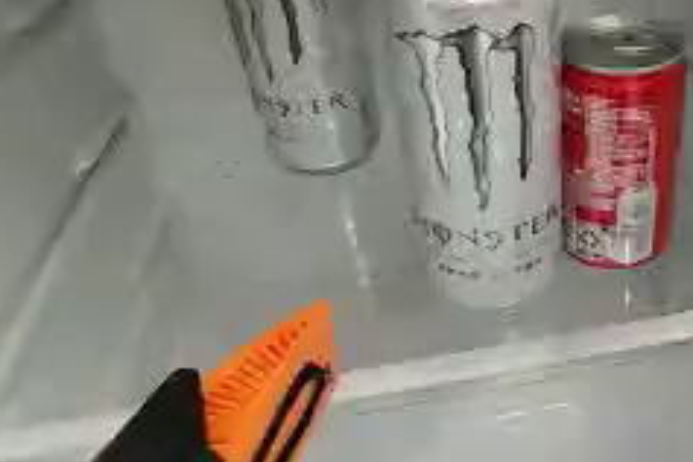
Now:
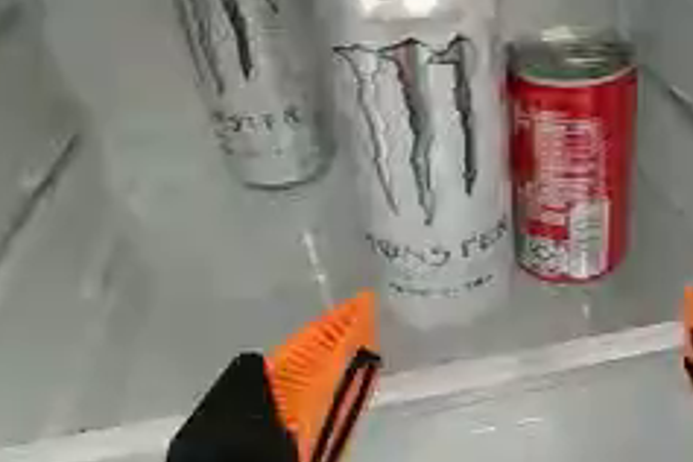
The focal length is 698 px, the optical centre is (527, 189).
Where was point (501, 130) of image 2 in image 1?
[554, 116]
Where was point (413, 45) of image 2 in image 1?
[475, 32]
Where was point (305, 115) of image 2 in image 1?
[352, 101]
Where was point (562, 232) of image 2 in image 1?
[610, 218]
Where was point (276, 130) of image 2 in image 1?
[323, 115]
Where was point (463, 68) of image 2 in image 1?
[522, 55]
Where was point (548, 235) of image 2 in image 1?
[595, 220]
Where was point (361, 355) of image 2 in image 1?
moved
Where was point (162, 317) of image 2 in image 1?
[202, 298]
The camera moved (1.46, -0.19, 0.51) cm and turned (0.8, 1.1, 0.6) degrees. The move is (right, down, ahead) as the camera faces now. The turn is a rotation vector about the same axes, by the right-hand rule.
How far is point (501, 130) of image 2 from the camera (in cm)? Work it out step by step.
In image 1: (554, 116)
Lens distortion: small
With the camera's turn undone = (554, 116) rotated by (-0.8, -1.1, -0.6) degrees = (540, 126)
Parallax in x = 540 − 501 = 39 px
Pixels from centre = 540 − 527 = 13 px
Depth = (focal length × move right − pixels from centre × move ahead) ÷ parallax = (698 × 1.46 − 13 × 0.51) ÷ 39 = (1019.08 − 6.63) ÷ 39 = 1012.45 ÷ 39 = 26.0 cm
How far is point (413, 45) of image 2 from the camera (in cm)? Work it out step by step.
In image 1: (475, 32)
Lens distortion: small
With the camera's turn undone = (475, 32) rotated by (-0.8, -1.1, -0.6) degrees = (460, 43)
Parallax in x = 460 − 413 = 47 px
Pixels from centre = 460 − 527 = -67 px
Depth = (focal length × move right − pixels from centre × move ahead) ÷ parallax = (698 × 1.46 − (-67) × 0.51) ÷ 47 = (1019.08 − (-34.17)) ÷ 47 = 1053.25 ÷ 47 = 22.4 cm
